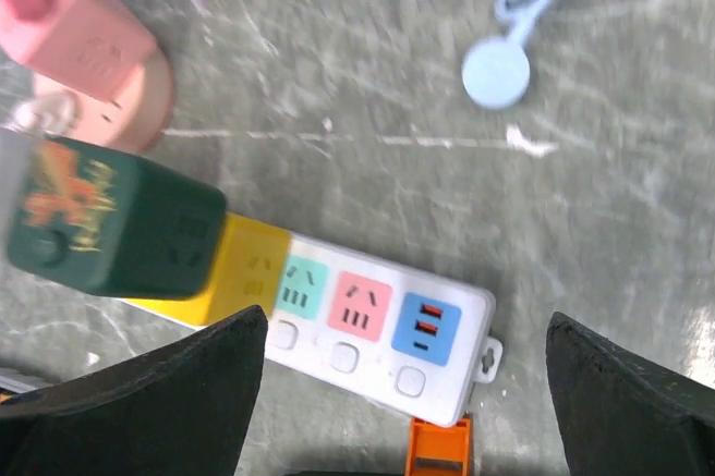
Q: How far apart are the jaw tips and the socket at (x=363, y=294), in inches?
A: ~5.1 in.
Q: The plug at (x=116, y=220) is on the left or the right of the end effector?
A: Left.
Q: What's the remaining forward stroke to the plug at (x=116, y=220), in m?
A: ~0.043 m.
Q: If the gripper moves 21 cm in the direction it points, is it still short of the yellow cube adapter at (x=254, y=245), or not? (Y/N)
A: N.
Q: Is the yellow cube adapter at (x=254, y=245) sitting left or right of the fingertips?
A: Left.
